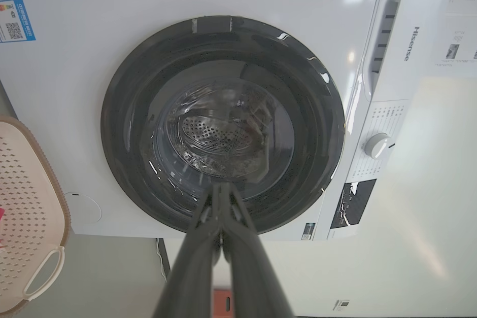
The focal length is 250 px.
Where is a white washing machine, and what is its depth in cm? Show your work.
Position in the image: (189, 82)
Edge pixels: (14, 109), (406, 109)
Apparent size = 406 - 14 = 392 px
Physical size: about 82.2 cm
Depth = focal length * physical size / apparent size = 250 * 82.2 / 392 = 52.4 cm
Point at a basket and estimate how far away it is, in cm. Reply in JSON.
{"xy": [33, 225], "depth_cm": 50.3}
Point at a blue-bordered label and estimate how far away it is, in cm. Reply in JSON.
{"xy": [2, 19], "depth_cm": 43.2}
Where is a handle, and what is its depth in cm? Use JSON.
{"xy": [29, 296], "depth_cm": 40.7}
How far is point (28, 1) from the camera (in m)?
0.41
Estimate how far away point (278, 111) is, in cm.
51.3
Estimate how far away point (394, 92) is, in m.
0.48
